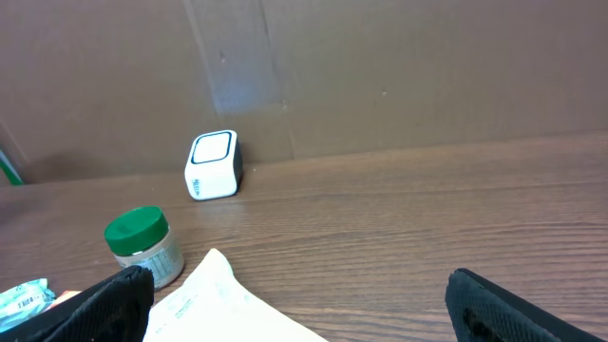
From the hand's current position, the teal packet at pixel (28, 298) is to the left.
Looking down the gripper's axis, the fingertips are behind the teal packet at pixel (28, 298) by 19.1 centimeters.
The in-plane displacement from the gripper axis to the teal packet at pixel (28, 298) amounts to 32.3 centimeters to the left and 21.7 centimeters down.
